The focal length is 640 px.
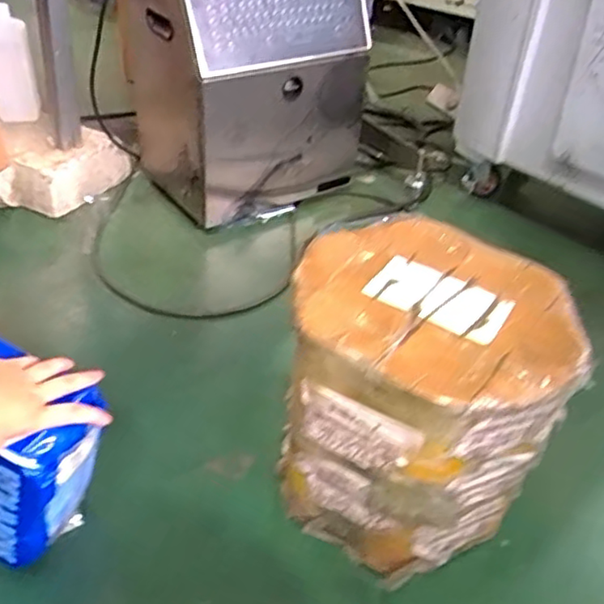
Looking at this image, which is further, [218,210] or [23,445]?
[218,210]

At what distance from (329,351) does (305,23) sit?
750mm

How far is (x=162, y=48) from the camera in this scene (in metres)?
1.101

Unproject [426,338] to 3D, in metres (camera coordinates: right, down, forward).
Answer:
(0.116, 0.034, 0.599)

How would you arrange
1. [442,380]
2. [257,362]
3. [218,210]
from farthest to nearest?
[218,210], [257,362], [442,380]

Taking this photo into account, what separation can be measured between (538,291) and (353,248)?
197 mm

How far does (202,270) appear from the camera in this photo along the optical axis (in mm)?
1165

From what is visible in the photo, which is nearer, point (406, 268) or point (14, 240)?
point (406, 268)

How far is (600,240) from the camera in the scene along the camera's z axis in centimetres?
134.5

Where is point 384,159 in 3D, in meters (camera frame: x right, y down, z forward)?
(0.193, -0.332, 1.493)

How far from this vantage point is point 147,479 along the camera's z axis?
80.5 cm

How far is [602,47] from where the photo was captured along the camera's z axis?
113.0 cm

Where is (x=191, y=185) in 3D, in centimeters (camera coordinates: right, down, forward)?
(-21.1, -22.3, 121.2)

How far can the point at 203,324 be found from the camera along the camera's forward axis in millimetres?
1034

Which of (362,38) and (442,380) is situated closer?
(442,380)

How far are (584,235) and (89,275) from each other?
1003mm

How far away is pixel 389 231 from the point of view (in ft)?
2.392

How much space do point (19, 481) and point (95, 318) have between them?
1.640ft

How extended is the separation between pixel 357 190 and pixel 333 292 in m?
0.808

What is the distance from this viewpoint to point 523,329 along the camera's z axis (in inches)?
24.45

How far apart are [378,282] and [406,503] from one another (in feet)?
0.714

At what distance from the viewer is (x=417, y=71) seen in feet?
7.377

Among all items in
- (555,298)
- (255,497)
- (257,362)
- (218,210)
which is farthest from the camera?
(218,210)
